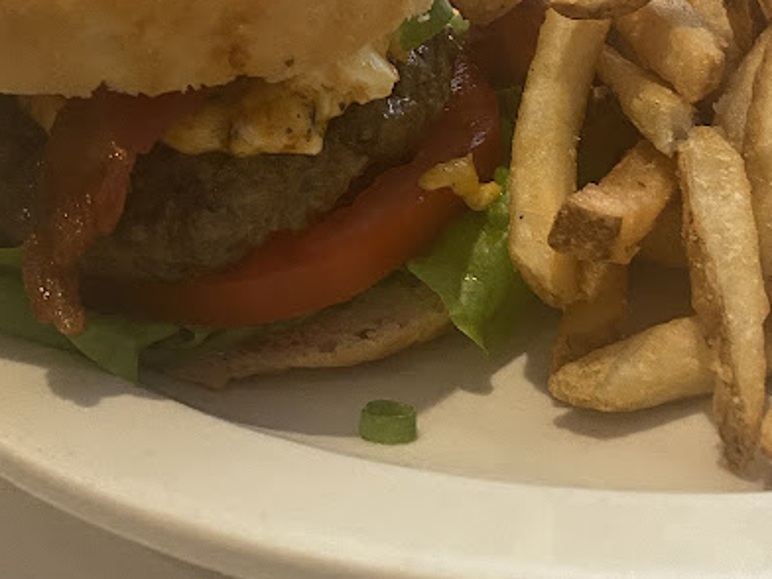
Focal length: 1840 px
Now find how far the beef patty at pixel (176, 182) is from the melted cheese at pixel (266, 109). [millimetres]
21 mm

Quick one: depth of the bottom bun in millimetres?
332 mm

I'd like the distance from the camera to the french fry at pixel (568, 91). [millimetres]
334 mm

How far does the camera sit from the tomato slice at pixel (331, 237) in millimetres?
331 mm

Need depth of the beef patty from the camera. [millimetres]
324 mm

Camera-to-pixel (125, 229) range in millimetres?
323 mm

